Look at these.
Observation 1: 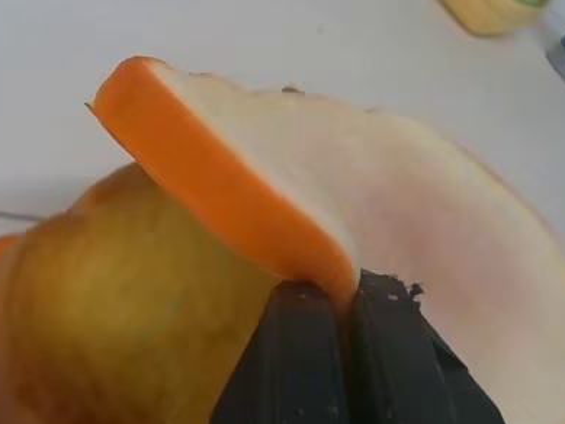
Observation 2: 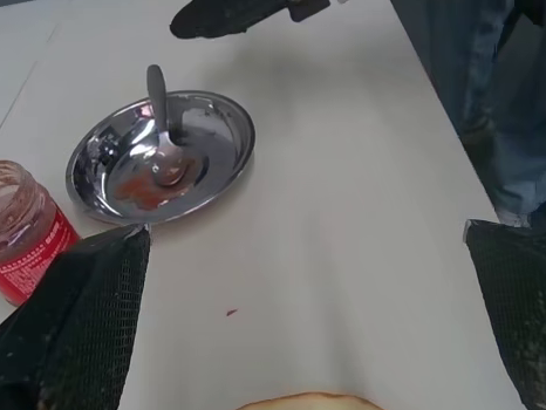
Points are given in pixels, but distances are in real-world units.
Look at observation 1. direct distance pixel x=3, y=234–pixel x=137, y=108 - 8.0 cm
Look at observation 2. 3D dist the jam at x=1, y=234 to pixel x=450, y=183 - 26.9 cm
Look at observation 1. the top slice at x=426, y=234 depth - 14.1 cm
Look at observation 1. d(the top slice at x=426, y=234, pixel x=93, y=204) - 7.9 cm
